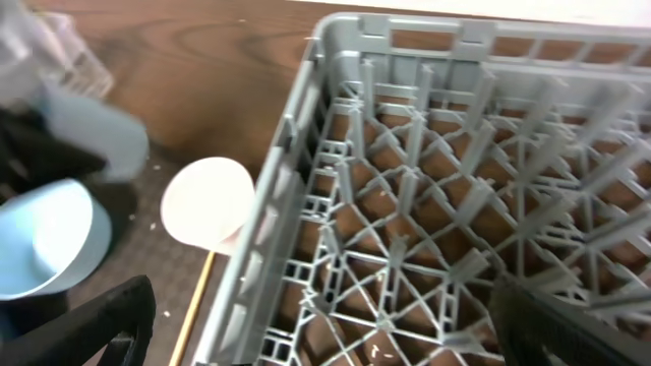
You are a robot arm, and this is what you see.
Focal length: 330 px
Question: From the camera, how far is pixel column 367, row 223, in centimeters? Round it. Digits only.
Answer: 31

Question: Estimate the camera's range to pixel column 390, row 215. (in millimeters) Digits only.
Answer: 315

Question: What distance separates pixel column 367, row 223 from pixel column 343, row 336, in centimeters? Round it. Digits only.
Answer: 10

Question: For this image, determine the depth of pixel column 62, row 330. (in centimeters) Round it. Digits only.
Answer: 6

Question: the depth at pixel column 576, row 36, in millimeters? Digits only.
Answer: 277

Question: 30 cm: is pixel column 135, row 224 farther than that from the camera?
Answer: Yes

